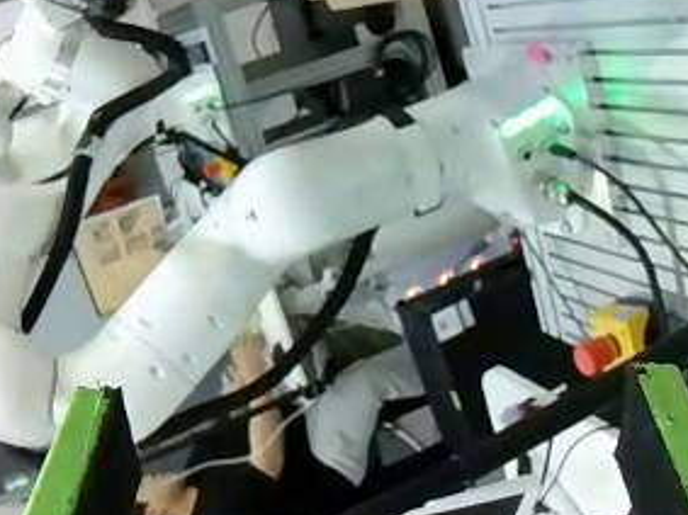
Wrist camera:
Which one's nearer, the point at (397,285) or the point at (353,224)?
Answer:
Going with the point at (353,224).
How far does the camera sit from the point at (504,88), in meters?
Answer:
0.962m, roughly.
How far is the point at (414,185) from where the picture was taken, in meters?
Answer:
I'd say 0.928m.
Depth check: is the point at (319,52) in front of the point at (246,302) from the camera's point of view?
Answer:
No
The point at (346,389) closer than 1m to the lens?
Answer:
No
how far between the point at (346,389) and the point at (504,88)
(Unit: meters)
Answer:
Straight line: 1.959m.
